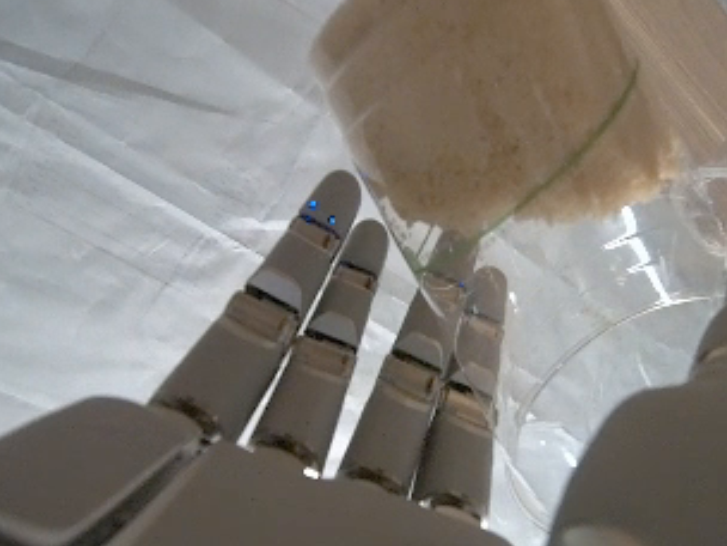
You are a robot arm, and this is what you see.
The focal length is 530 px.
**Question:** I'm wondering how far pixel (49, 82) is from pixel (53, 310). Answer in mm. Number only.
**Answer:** 192

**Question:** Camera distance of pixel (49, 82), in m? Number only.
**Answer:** 0.508

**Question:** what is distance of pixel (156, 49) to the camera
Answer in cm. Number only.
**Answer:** 51.8

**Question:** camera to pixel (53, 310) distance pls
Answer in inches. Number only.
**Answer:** 21.6

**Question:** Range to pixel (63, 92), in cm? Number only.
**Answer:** 51.1

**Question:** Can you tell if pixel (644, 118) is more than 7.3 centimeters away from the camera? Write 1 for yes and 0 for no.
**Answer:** 1

